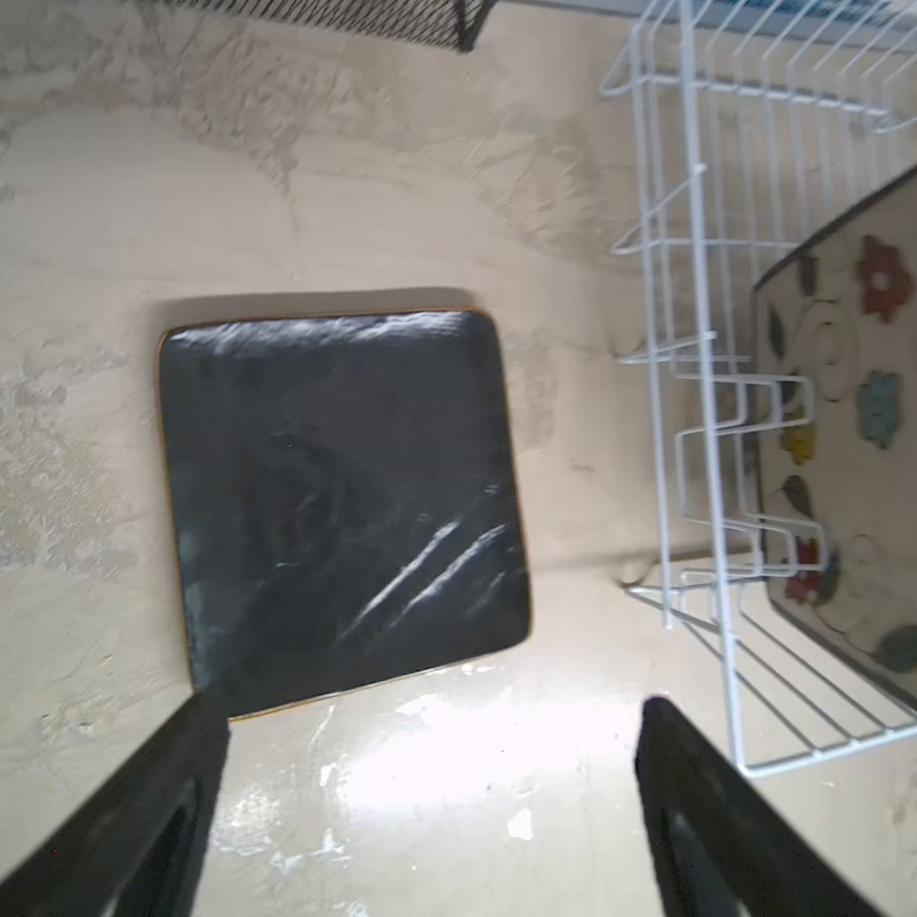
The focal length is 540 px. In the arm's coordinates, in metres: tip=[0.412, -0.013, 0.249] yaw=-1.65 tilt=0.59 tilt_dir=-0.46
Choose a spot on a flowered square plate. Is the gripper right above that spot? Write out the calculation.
Flowered square plate: at (890, 304)
Where the gripper would land: (331, 548)
Error right in the image: about 0.242 m
Error up in the image: about 0.111 m
Image right, in the arm's axes = (cos(yaw), sin(yaw)) = (cos(-1.65), sin(-1.65)) = (-0.079, -0.997)
Image up, in the arm's axes = (-sin(yaw), cos(yaw)) = (0.997, -0.079)
Move = error right * image right + error up * image up = 0.242 * (-0.079, -0.997) + 0.111 * (0.997, -0.079) = (0.092, -0.250) m
New position = tip + move = (0.412, -0.013) + (0.092, -0.250) = (0.504, -0.263) m
Distance to move = sqrt(0.092^2 + (-0.250)^2) = 0.266 m
Lined up (within 0.02 m)? 0.266 >= 0.02, so no
